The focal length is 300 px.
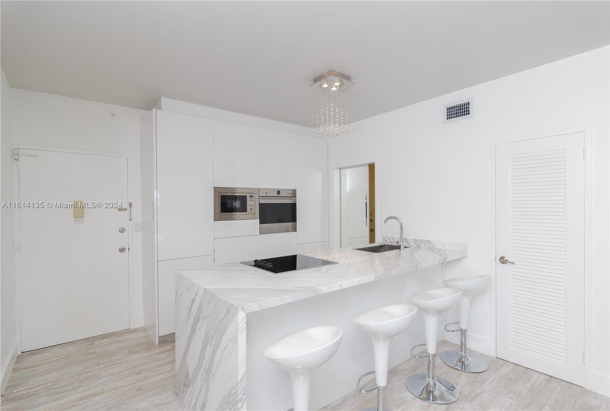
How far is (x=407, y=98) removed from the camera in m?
3.36

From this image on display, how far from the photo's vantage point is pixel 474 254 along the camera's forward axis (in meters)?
3.04

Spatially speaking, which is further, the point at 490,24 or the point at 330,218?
the point at 330,218

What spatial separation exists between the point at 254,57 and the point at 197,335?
2.08 metres

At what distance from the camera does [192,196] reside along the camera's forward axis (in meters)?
3.31

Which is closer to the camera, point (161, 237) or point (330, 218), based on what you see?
point (161, 237)

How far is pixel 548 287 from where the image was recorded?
2.57 metres

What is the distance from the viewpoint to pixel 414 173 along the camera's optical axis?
3570 mm

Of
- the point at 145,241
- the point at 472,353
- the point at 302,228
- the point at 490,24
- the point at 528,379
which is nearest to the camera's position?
the point at 490,24

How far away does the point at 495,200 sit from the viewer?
288cm

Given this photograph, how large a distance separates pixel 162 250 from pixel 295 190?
1869mm

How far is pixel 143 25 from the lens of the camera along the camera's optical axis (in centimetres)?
195

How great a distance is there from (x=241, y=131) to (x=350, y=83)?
4.98ft

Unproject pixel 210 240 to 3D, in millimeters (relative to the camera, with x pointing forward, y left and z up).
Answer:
(3445, 1086, -400)

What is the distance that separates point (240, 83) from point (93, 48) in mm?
1166

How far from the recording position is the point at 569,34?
212 cm

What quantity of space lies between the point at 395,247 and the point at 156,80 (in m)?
3.03

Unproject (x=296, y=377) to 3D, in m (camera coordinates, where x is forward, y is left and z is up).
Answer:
(1.52, 0.05, -0.87)

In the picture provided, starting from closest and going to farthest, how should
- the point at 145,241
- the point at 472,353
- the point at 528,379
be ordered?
the point at 528,379
the point at 472,353
the point at 145,241

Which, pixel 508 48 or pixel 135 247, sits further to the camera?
pixel 135 247

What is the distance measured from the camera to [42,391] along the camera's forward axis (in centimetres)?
237

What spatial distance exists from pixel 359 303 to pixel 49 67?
323 centimetres

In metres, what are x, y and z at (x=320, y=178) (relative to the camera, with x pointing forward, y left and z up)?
(4.57, -0.24, 0.41)
